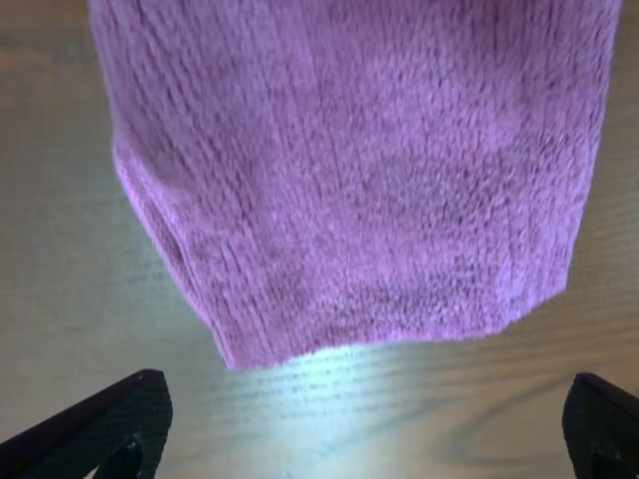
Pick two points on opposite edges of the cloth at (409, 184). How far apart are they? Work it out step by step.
Real size ≈ 15.0 cm
Edge pixels: (123, 184), (589, 184)
Size in pixels = 589 − 123 = 466 px
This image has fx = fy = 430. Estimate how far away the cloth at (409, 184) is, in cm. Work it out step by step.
Depth = focal length × real size ÷ size in pixels = 430 × 15.0 ÷ 466 = 13.8 cm
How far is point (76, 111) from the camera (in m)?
0.14
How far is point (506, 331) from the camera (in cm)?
21.0
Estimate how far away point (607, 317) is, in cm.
21.7
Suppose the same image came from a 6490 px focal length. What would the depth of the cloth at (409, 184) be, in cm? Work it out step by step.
Depth = focal length × real size ÷ size in pixels = 6490 × 15.0 ÷ 466 = 208.9 cm
